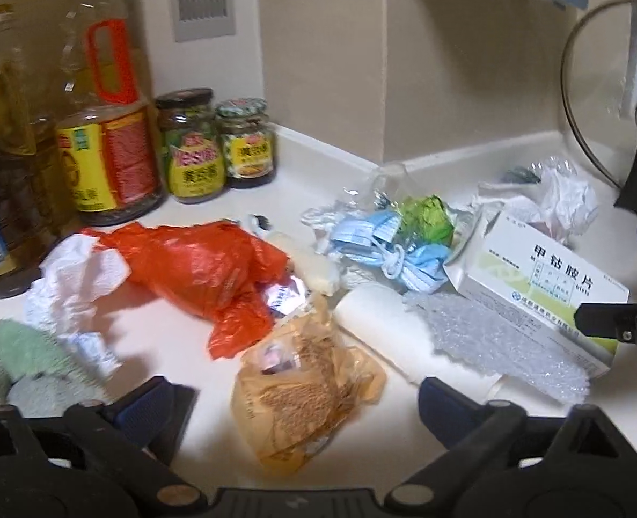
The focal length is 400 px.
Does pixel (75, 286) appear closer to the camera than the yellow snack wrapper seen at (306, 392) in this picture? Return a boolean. false
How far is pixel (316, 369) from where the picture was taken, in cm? 17.8 cm
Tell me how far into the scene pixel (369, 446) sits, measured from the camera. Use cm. 19.6 cm
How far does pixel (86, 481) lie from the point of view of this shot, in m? 0.055 m
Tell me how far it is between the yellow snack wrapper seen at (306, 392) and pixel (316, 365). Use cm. 1.3 cm
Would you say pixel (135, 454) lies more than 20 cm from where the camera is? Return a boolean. false
